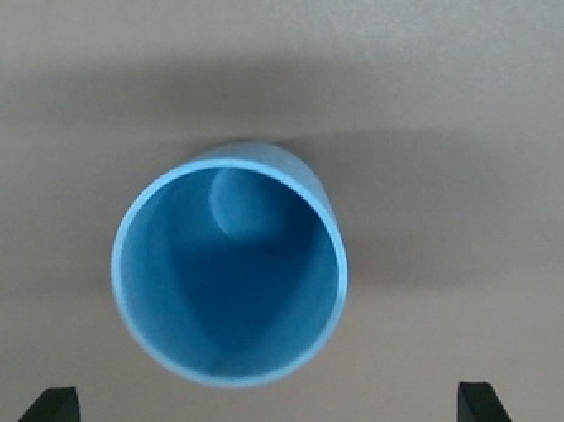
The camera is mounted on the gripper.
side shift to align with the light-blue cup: Left: 1.1 inches.
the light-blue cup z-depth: 12.5 inches.
